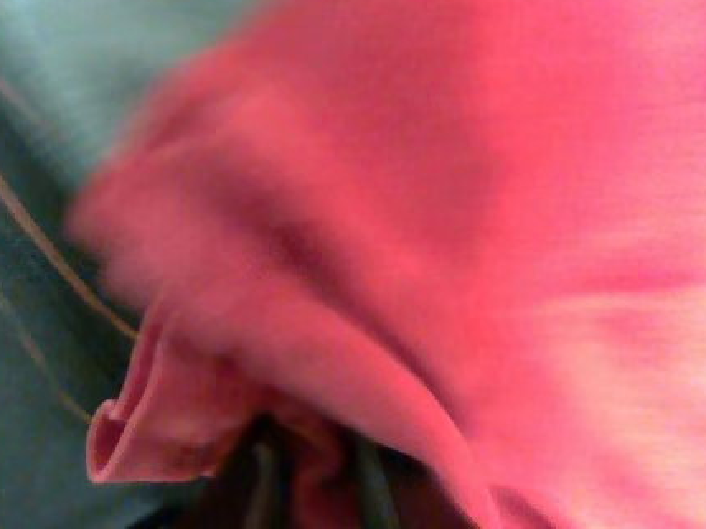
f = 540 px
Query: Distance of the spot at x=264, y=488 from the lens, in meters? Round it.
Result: That's 0.07 m.
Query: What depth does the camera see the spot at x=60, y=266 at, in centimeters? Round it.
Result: 9 cm, roughly.
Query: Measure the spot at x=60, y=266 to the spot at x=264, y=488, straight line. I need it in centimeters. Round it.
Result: My estimate is 5 cm.
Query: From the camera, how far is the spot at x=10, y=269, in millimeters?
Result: 88 mm or so.
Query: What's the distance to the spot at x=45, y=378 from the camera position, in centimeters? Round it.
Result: 9 cm.
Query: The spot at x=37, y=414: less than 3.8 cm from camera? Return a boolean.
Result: False
